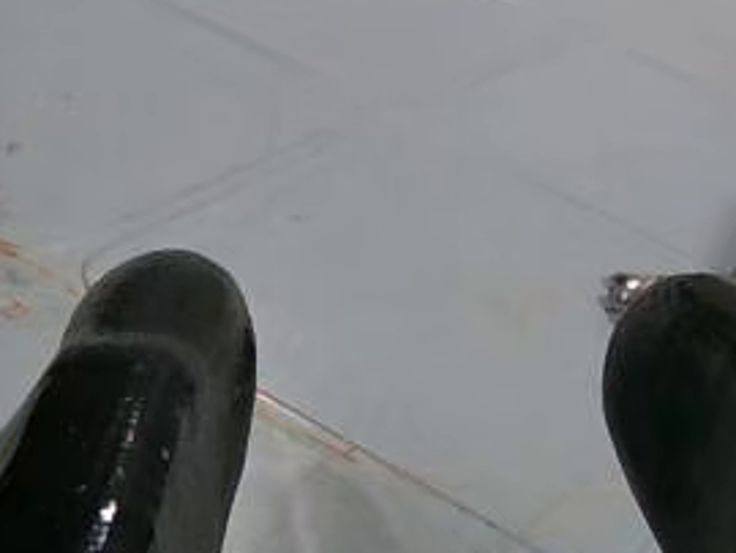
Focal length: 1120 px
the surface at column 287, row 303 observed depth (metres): 0.202
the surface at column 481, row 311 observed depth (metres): 0.216
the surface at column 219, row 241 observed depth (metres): 0.212
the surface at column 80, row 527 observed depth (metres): 0.064
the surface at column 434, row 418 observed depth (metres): 0.187
